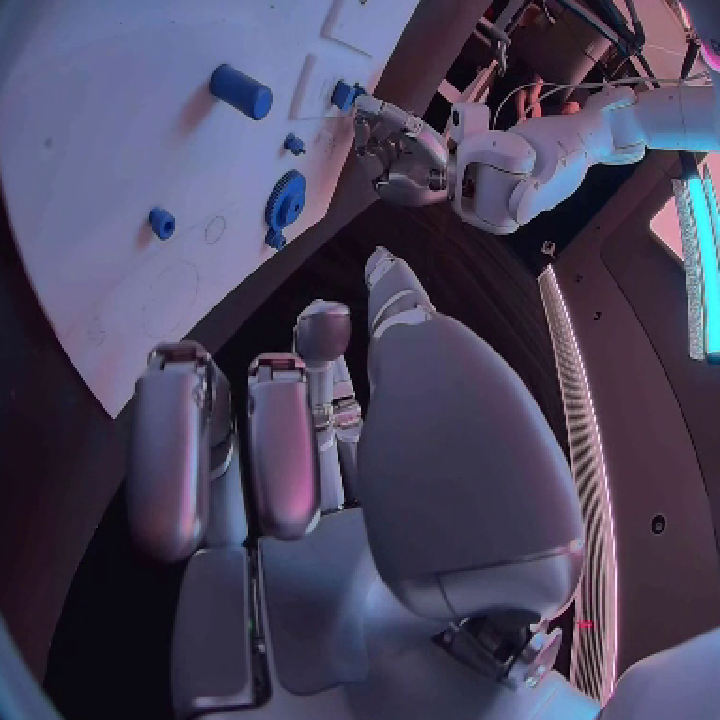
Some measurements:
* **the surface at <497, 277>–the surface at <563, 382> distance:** 3.4 ft.
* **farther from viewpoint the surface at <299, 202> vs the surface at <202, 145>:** The surface at <299, 202>.
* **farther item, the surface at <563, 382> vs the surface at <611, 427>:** The surface at <563, 382>.
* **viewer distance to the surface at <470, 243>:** 5.9 ft.
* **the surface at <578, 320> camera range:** 6.3 ft.
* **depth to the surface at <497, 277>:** 6.1 ft.
